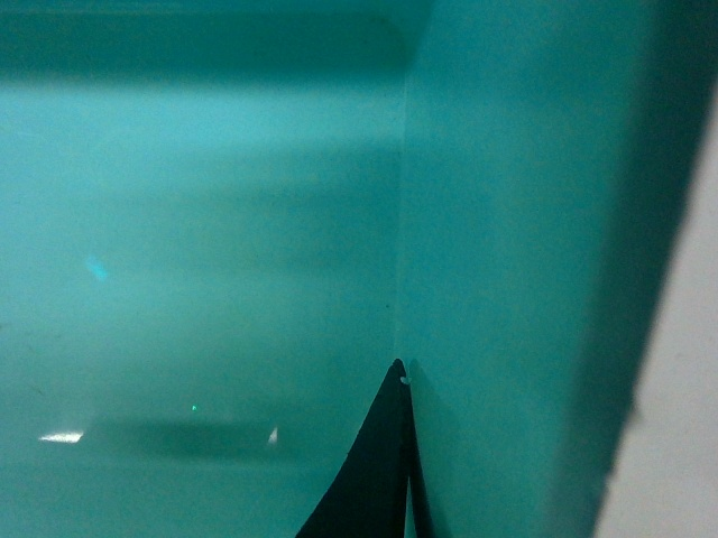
What's the range from the camera to the box @ (202, 224), in inches? No need to be exact. Write 'none' for anything that's not in the picture.
=> 5 inches
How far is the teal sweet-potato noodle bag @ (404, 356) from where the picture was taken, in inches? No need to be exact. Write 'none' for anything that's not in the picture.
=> none
